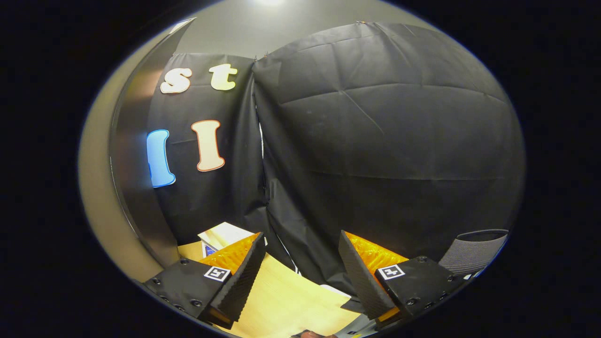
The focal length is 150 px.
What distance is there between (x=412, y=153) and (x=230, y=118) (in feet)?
3.091

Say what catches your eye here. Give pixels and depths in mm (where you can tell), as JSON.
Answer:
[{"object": "black booth cloth", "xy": [385, 141], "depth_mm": 441}, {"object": "wooden floor", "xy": [286, 295]}]

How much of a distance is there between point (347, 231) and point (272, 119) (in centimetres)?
76.0

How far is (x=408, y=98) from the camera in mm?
350

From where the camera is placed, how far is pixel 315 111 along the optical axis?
0.577 m

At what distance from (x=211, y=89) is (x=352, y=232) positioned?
46.01 inches

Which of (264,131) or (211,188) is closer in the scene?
(211,188)

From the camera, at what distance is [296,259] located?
0.897 meters

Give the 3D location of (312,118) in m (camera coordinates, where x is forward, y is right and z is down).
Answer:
(0.593, 0.050, -0.260)

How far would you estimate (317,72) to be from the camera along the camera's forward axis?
53.0 cm

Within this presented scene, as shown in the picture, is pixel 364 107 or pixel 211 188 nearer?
pixel 364 107

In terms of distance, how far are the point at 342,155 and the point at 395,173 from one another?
216 mm

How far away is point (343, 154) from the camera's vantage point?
0.550 meters

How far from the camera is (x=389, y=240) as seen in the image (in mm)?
495

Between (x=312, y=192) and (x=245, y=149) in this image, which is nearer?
(x=312, y=192)

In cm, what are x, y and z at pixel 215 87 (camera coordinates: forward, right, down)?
(65.4, -52.0, -58.9)

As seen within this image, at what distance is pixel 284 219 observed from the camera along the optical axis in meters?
0.873

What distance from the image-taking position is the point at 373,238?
21.57 inches
